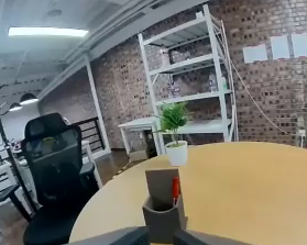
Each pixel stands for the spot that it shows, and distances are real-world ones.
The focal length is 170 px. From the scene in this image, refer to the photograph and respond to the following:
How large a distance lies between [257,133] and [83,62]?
4.027 metres

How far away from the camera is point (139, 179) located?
684mm

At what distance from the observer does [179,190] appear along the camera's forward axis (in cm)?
34.6

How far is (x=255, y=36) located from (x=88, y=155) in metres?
2.587

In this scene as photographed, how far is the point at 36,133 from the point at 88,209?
3.140ft

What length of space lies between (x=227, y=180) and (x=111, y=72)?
11.493 feet

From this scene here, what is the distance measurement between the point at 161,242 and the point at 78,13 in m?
3.549

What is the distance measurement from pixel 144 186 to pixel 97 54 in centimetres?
382.1

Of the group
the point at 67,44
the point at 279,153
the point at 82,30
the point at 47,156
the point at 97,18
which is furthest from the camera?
the point at 67,44

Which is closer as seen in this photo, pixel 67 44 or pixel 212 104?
pixel 212 104

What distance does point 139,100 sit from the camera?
3.261 m

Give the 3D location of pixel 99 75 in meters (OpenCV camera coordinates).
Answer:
(-1.254, -1.121, 3.850)

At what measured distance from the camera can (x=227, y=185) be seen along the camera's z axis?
49.2cm

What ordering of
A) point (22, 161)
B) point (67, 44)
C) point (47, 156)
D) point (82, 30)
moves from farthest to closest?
point (67, 44)
point (82, 30)
point (22, 161)
point (47, 156)

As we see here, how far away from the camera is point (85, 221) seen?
0.455 meters

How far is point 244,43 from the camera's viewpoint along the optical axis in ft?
6.408

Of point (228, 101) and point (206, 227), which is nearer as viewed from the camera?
point (206, 227)

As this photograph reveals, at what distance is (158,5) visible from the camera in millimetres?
2530

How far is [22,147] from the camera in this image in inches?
44.50

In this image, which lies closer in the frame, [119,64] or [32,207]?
[32,207]

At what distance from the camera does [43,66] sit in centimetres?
417.5

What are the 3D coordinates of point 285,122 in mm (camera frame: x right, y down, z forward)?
(1700, -55, 1811)

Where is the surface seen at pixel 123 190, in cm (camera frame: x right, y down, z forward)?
(-12.0, 26.6, 61.6)
